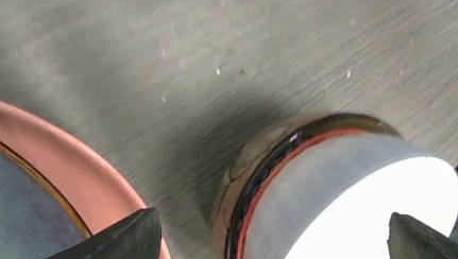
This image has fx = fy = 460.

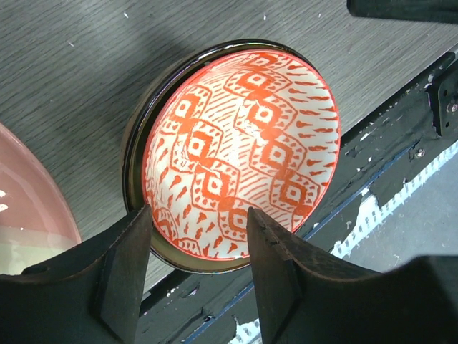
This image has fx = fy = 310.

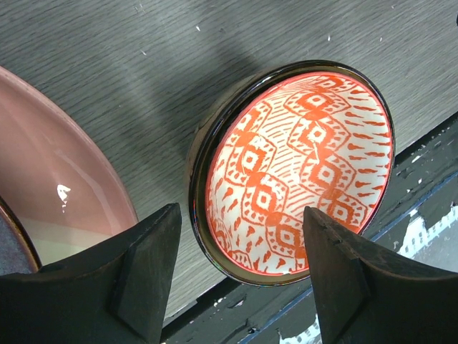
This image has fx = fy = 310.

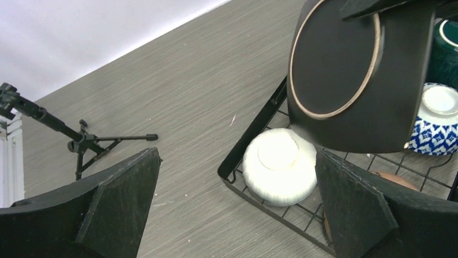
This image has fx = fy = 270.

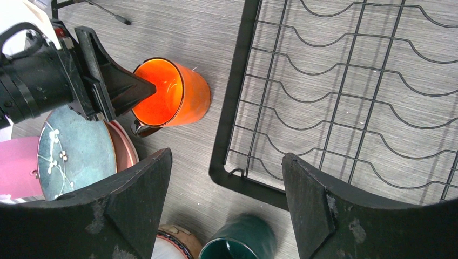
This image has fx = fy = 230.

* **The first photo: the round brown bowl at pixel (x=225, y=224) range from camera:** 21.2 centimetres
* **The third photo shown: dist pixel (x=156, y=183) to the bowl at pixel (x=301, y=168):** 9.8 centimetres
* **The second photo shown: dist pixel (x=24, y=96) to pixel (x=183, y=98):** 9.2 centimetres
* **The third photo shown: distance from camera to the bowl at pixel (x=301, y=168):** 21.4 centimetres
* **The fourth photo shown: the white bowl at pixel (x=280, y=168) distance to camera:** 34.8 centimetres
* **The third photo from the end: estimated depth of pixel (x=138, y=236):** 10.0 centimetres
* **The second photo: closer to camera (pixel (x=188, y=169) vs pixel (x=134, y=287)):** pixel (x=134, y=287)
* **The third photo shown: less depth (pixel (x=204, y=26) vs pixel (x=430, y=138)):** pixel (x=204, y=26)
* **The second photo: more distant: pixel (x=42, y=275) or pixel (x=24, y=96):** pixel (x=24, y=96)
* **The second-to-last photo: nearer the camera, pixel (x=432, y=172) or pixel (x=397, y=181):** pixel (x=397, y=181)
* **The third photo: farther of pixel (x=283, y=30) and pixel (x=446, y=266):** pixel (x=446, y=266)
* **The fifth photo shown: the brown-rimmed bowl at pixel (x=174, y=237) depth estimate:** 32.2 centimetres
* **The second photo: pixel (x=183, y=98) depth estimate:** 13.9 centimetres
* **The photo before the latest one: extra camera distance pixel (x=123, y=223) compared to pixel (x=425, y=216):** 4.8 centimetres
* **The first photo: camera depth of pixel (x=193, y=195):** 27.0 centimetres
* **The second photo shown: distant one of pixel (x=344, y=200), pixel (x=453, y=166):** pixel (x=453, y=166)
